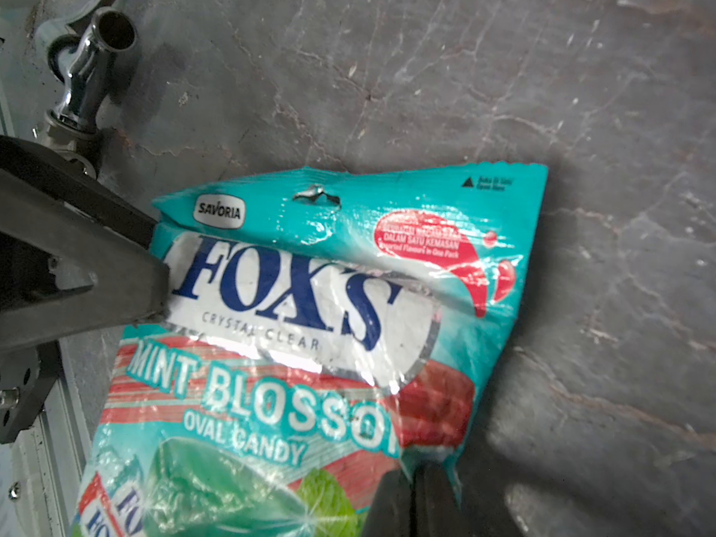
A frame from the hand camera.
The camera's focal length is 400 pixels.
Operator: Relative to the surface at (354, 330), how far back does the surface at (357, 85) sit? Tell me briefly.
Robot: Depth difference is 41 millimetres.
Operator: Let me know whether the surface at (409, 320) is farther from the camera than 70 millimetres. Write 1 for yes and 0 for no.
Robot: 1
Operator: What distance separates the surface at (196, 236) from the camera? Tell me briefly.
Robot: Approximately 131 millimetres.
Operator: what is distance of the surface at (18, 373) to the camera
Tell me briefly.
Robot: About 272 millimetres from the camera.
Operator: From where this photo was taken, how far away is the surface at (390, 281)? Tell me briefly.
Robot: The surface at (390, 281) sits about 99 millimetres away.
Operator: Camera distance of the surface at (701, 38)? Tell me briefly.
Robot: The surface at (701, 38) sits about 77 millimetres away.
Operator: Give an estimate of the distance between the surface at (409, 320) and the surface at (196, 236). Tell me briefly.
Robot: Straight line: 75 millimetres.
